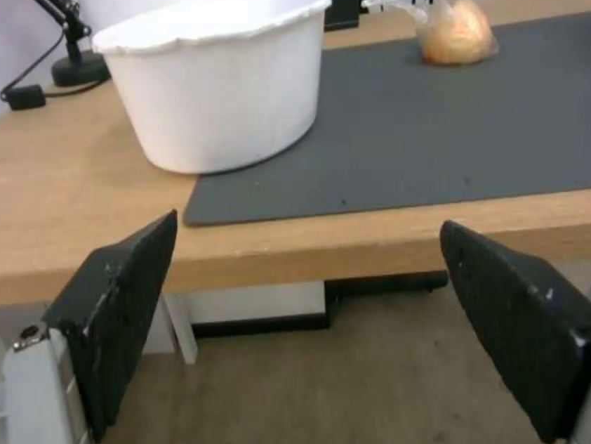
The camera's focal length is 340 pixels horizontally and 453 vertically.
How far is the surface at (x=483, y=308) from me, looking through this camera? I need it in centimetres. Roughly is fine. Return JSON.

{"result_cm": 10}

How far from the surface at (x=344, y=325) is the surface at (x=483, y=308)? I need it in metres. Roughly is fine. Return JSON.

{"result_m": 1.13}

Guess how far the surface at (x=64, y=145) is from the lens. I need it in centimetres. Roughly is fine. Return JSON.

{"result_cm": 42}

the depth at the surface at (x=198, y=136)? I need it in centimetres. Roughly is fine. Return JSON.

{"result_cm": 29}

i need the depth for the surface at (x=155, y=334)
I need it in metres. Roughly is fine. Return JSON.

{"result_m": 1.17}

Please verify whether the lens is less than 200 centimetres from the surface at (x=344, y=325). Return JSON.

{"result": true}

